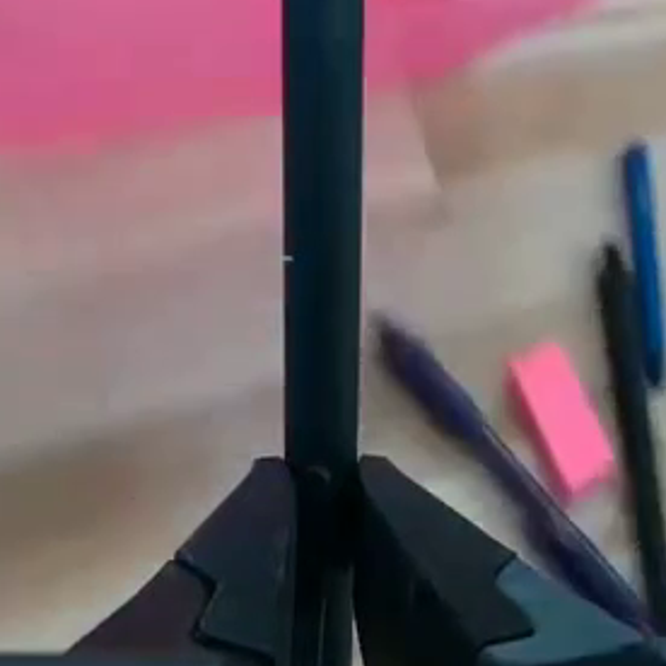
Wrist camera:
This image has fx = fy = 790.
If the pink eraser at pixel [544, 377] were shoved to the left across the picture, would it head toward the middle or the edge?
A. the middle B. the edge
Answer:
A. the middle
After flipping this image so top swaps with bottom, is the pink eraser on the left or right?
A. right B. left
Answer:
A. right
